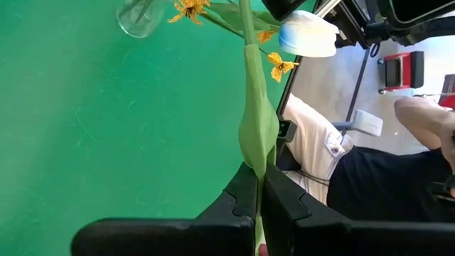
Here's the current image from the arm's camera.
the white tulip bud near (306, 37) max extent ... 4 cm
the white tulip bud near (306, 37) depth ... 17 cm
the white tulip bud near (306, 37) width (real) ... 3 cm
